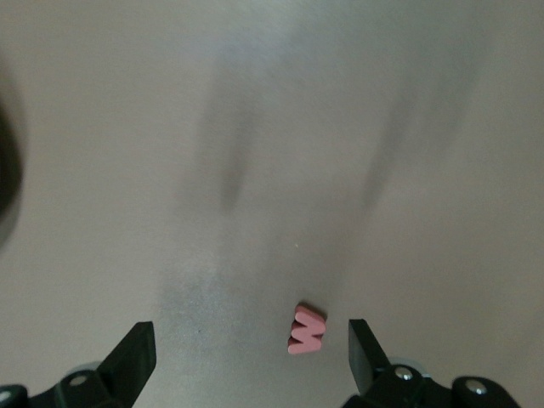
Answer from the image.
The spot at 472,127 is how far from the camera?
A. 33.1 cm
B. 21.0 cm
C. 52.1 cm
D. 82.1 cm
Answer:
B.
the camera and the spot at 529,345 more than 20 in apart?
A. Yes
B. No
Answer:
B.
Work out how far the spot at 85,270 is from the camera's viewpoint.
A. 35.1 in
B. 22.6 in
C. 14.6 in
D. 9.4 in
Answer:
D.
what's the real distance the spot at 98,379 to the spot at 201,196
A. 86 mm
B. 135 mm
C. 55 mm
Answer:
B.
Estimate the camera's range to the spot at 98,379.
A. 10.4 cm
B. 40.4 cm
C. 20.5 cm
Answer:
A.
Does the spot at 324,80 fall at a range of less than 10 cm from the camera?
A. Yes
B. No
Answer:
B.
